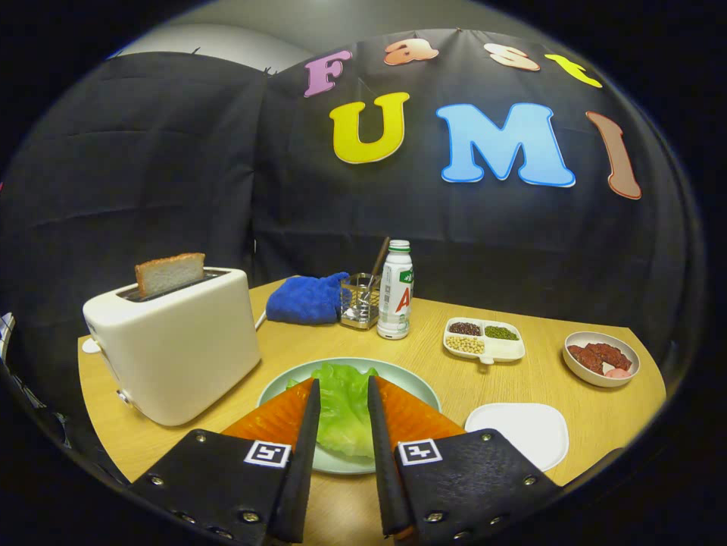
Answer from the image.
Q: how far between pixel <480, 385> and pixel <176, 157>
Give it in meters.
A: Around 1.15 meters, point to point.
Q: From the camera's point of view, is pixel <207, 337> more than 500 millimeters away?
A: no
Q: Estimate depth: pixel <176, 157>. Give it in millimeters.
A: Pixel <176, 157> sits about 627 millimeters away.
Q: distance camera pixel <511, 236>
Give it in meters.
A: 0.53 meters, roughly.
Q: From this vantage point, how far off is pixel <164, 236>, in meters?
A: Somewhere near 0.68 meters.
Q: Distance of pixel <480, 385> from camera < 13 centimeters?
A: no
